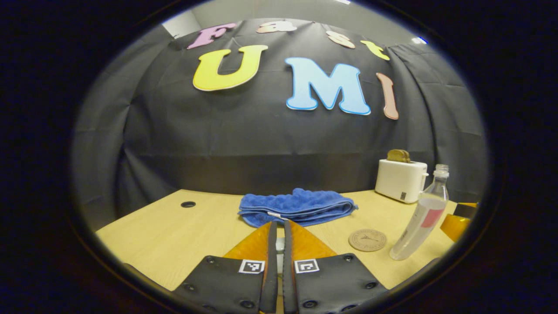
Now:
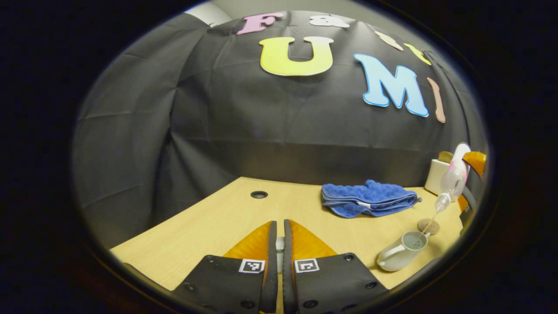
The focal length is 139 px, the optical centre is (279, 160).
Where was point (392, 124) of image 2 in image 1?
[322, 128]
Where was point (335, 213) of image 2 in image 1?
[246, 222]
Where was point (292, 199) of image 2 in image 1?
[214, 209]
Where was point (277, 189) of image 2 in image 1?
[205, 199]
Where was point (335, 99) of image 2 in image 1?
[256, 108]
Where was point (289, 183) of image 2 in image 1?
[219, 194]
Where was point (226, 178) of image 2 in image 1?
[169, 190]
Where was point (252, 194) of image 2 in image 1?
[182, 204]
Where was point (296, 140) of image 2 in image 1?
[219, 152]
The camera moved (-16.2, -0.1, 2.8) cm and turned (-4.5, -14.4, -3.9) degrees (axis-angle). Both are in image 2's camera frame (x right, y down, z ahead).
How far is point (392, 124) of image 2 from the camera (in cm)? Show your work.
Same point in image 1: (322, 128)
Lens distortion: too large to triangulate
Depth: about 41.2 cm
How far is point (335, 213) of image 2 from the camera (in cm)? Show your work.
Same point in image 1: (246, 222)
Lens distortion: too large to triangulate
Depth: about 34.3 cm
